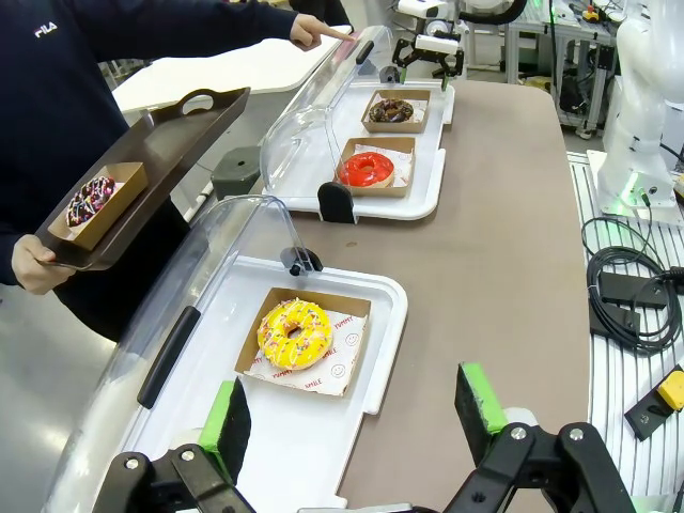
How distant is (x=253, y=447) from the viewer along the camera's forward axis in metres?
0.410

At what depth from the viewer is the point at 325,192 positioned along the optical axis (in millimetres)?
583

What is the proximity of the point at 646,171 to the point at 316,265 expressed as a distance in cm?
72.2

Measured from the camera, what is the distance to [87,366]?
1647 millimetres

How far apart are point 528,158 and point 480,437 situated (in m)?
0.677

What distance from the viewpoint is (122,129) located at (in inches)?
24.79

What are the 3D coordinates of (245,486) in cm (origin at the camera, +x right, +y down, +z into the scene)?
(-10.8, 25.6, 37.9)

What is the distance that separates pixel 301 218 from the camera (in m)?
0.646

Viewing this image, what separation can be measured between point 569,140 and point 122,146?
249.0 centimetres

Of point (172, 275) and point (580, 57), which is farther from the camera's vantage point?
point (580, 57)

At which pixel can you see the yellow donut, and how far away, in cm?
[294,329], 47.9 cm

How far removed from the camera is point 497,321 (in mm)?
466

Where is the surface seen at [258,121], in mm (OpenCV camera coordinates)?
(-340, -577, 1500)

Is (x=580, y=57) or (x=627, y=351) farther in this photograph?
(x=580, y=57)

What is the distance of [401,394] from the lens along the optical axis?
1.407 ft

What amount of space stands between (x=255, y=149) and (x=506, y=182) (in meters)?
1.364

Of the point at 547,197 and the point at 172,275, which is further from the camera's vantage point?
the point at 547,197

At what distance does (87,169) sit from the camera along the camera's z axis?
552 mm
